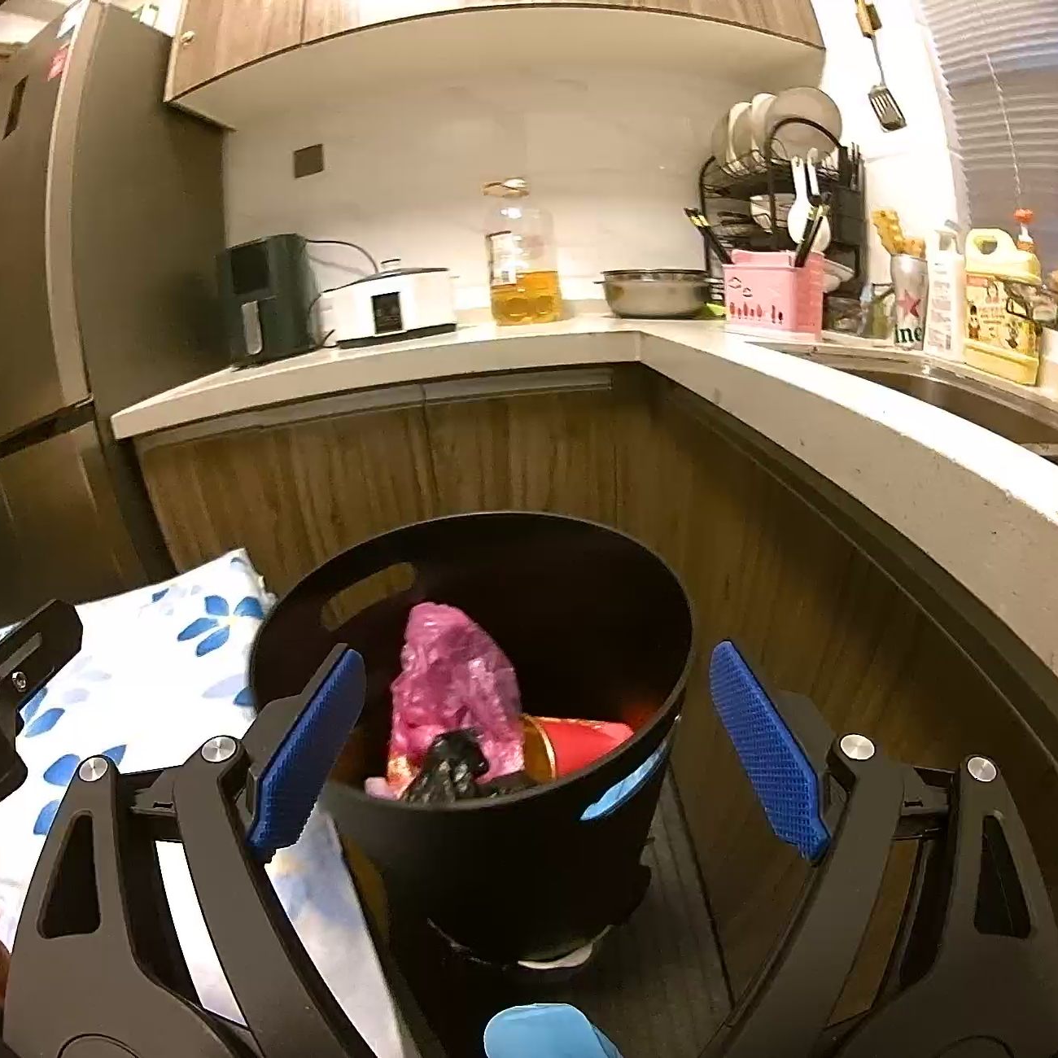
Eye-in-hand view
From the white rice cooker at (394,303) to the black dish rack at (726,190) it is 34.6 in.
